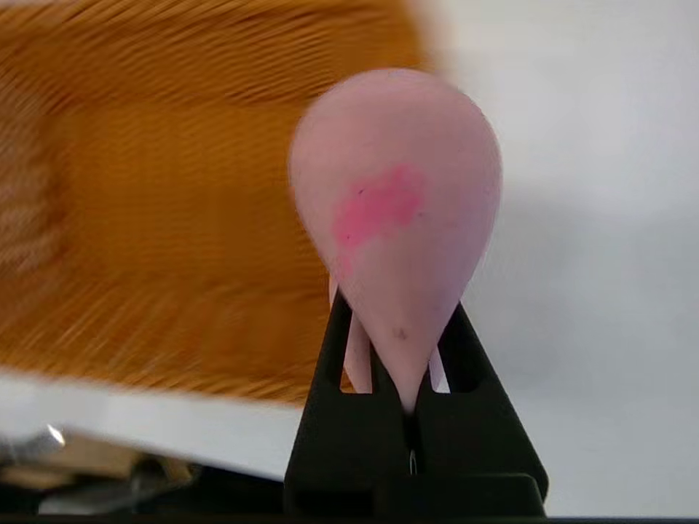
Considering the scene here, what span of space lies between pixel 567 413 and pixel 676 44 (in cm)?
24.9

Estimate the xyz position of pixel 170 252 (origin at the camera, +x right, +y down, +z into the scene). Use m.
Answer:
(-0.127, -0.006, 0.322)

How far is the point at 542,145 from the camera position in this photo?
31.0 cm

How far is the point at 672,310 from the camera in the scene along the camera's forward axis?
0.330 m

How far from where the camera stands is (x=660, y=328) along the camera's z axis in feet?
1.090

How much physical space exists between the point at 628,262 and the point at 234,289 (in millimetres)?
268

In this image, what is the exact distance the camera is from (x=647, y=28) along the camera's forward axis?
301mm

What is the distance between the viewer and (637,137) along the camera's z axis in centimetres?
30.9

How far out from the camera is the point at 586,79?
30.3 centimetres

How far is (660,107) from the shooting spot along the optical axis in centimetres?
30.6

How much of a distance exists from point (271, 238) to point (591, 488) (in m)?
0.297

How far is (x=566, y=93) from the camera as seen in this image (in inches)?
11.98

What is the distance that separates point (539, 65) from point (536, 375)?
20.5 cm

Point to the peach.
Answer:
(396, 219)

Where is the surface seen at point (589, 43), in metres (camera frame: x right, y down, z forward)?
(0.149, -0.136, 0.300)
